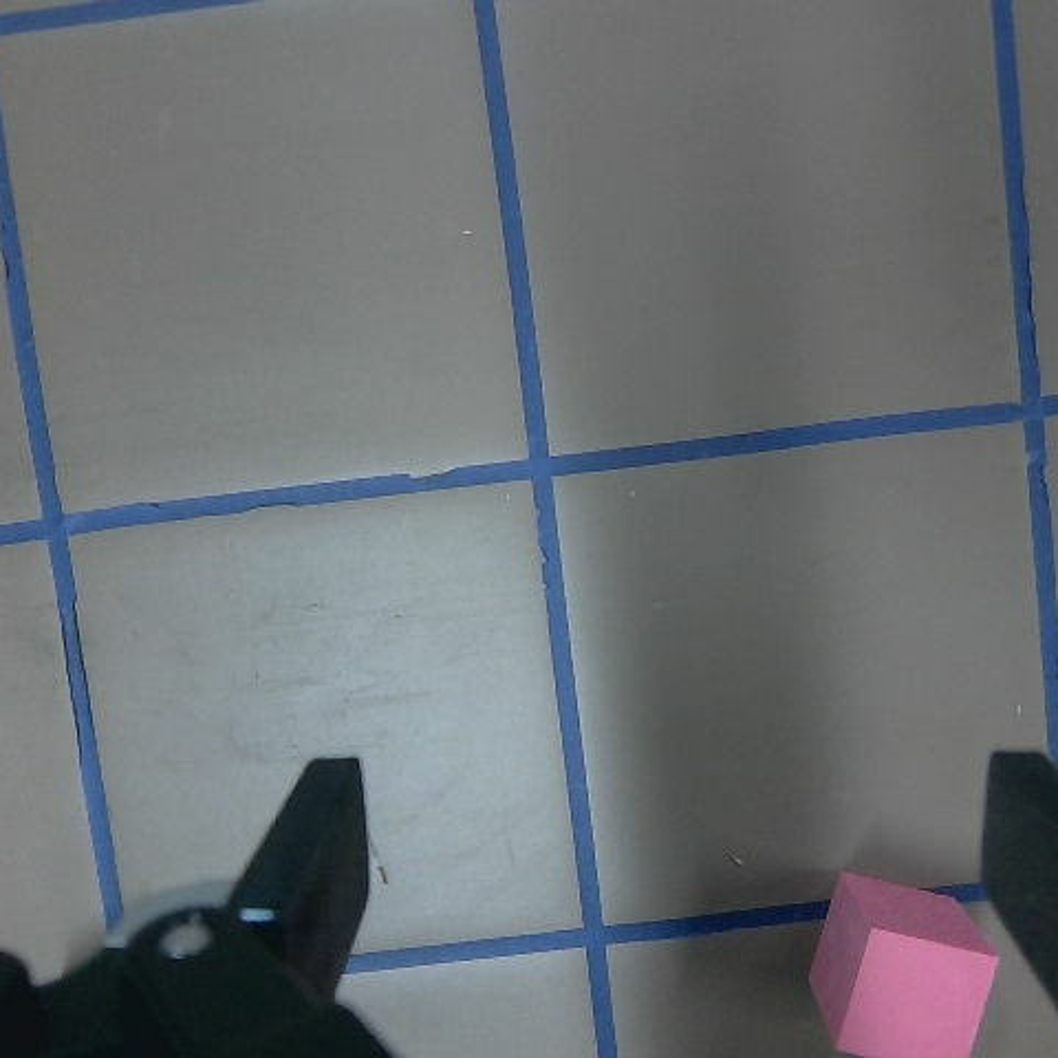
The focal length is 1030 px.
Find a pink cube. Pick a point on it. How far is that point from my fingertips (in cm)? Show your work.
Where the fingertips would meet: pixel (674, 775), depth ≈ 15.9 cm
Pink cube: pixel (902, 966), depth ≈ 45.2 cm
Ahead = object depth − fingertip depth = 45.2 − 15.9 = 29.3 cm
Right of the fingertips ≈ 12.2 cm
Down from the fingertips ≈ 15.5 cm
Straight-line distance = √(ahead² + right² + down²) = √(29.3² + 12.2² + 15.5²) = 35.3 cm
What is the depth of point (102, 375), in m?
0.493
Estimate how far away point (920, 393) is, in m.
0.494
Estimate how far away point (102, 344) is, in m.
0.491
